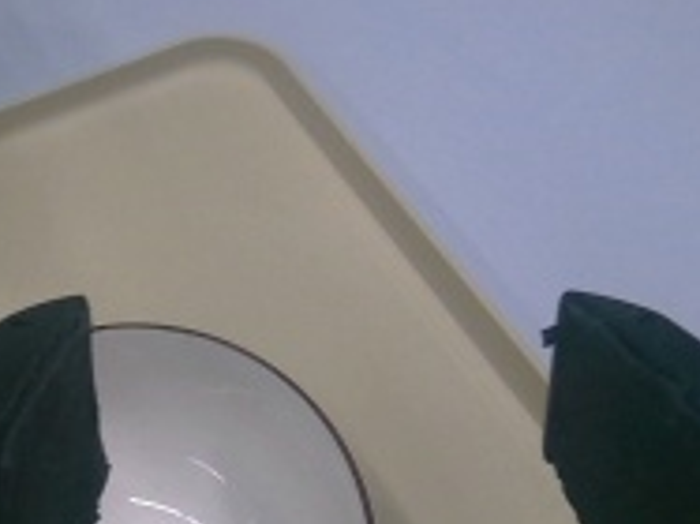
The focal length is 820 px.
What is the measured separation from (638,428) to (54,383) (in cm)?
5.8

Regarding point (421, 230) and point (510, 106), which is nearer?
point (421, 230)

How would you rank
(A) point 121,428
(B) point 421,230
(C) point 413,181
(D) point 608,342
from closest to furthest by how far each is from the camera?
(D) point 608,342 → (A) point 121,428 → (B) point 421,230 → (C) point 413,181

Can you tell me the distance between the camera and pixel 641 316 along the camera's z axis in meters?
0.09

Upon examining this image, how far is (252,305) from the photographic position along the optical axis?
281mm

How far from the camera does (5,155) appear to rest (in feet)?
1.01

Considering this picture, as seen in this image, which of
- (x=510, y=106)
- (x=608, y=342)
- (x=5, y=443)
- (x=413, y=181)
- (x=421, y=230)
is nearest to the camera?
(x=5, y=443)

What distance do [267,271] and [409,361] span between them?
5.9 cm

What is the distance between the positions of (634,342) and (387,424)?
0.18m

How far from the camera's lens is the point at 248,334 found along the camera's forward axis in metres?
0.27

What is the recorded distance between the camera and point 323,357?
0.27 meters

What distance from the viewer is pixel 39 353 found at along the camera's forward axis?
8.0 cm

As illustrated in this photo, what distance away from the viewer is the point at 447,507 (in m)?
0.25

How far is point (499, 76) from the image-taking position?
36.2cm

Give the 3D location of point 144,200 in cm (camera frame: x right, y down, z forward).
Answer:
(-7.8, -2.3, 30.3)

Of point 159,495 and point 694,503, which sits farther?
point 159,495

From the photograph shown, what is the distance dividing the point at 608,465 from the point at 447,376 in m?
0.18

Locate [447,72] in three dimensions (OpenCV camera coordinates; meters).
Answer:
(0.040, -0.081, 0.360)

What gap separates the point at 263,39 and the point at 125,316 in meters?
0.15

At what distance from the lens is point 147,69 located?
13.18 inches

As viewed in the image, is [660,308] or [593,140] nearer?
[660,308]

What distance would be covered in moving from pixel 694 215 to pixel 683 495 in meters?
0.27

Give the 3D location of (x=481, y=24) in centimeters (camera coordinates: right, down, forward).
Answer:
(5.7, -10.6, 38.0)
